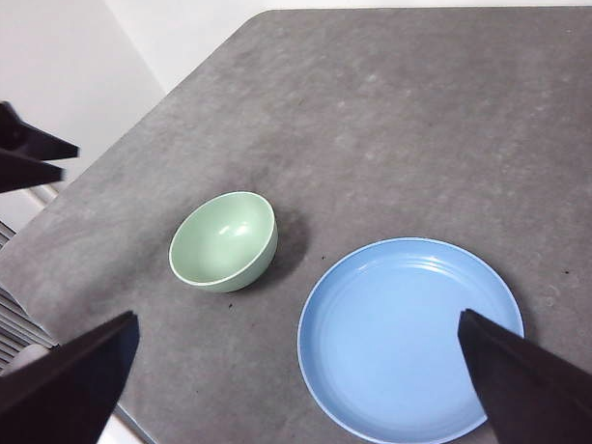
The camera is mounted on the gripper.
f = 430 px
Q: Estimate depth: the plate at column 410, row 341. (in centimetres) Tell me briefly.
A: Depth: 40.7 cm.
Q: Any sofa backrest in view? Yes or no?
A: No.
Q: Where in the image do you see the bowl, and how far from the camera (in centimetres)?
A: column 223, row 243, 57.5 cm
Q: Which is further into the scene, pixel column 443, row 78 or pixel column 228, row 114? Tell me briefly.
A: Farther: pixel column 228, row 114
